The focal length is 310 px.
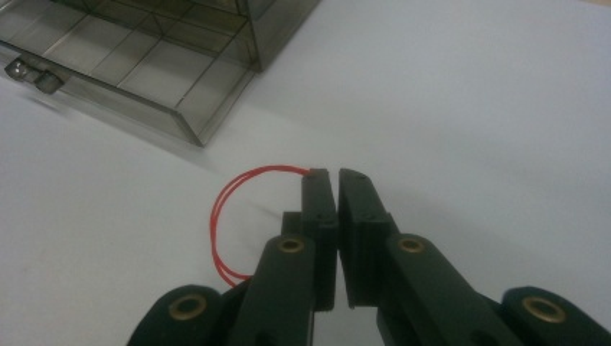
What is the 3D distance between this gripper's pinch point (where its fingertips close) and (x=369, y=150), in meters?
0.067

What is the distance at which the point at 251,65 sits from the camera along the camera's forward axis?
0.194 meters

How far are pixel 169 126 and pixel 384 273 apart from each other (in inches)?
5.48

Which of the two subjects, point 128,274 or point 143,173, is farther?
point 143,173

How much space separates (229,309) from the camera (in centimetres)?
6.0

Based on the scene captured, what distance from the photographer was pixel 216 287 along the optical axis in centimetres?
14.0

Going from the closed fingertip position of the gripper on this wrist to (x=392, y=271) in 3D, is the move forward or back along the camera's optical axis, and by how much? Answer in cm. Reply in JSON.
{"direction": "back", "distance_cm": 4.7}

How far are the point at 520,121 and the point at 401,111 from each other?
0.066 metres

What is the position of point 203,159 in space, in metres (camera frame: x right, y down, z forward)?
(-0.056, -0.007, 0.173)

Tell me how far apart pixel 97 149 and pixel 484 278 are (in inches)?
8.36

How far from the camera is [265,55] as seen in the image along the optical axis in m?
0.193

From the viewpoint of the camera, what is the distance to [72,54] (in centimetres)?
21.8

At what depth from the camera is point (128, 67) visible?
20.9 centimetres

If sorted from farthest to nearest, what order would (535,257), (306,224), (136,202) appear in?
1. (136,202)
2. (535,257)
3. (306,224)

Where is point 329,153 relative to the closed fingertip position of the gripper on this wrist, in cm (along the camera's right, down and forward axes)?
(0.4, -1.7, 5.8)

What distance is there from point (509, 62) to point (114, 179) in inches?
9.68

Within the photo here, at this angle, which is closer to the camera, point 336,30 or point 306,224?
point 306,224

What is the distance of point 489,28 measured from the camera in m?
0.213

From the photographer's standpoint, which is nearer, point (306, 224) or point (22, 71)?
point (306, 224)

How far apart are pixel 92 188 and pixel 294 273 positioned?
155 mm

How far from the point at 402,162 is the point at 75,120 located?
19.6 cm

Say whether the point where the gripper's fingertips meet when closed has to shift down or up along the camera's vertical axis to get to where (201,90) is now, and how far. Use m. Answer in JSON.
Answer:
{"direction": "up", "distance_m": 0.049}

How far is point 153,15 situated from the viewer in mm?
212

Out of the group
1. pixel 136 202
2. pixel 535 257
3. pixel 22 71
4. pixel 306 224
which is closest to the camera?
pixel 306 224

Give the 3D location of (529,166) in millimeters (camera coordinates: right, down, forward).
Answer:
(116, -3, 161)

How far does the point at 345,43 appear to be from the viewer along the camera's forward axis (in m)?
0.212

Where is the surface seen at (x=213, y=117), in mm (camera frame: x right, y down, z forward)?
(-51, -31, 175)
